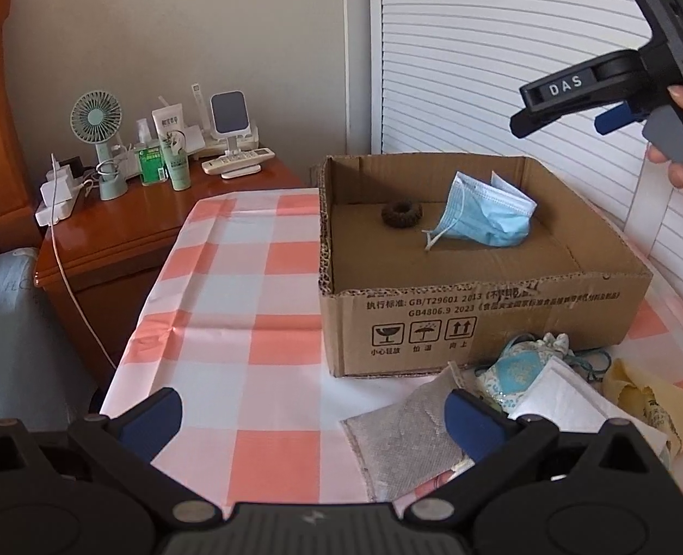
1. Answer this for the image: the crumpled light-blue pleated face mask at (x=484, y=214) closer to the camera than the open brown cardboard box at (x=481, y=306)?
No.
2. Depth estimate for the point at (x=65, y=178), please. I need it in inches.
24 inches.
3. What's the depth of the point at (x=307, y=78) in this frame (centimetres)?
95 centimetres.
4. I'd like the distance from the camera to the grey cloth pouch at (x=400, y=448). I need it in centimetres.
22 centimetres.
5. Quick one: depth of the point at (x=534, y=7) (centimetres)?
50 centimetres.
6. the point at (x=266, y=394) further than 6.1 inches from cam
Yes.
